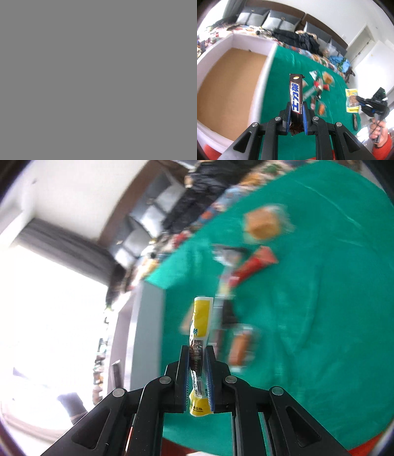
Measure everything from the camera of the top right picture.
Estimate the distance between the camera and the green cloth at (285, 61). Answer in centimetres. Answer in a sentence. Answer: The green cloth at (285, 61) appears at a camera distance of 46.9 cm.
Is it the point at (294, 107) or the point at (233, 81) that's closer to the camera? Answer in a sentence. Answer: The nearer to the camera, of the point at (294, 107) and the point at (233, 81), is the point at (294, 107).
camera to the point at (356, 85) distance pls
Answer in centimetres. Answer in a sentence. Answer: Seen from the camera, the point at (356, 85) lies at a depth of 191.8 cm.
